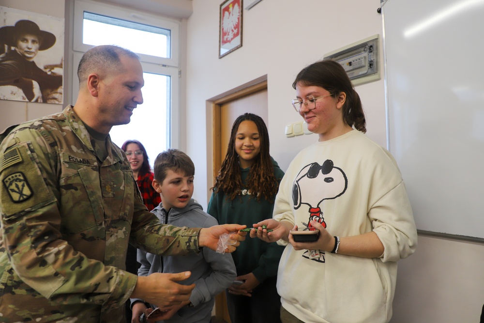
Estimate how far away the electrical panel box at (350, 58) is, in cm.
196.6
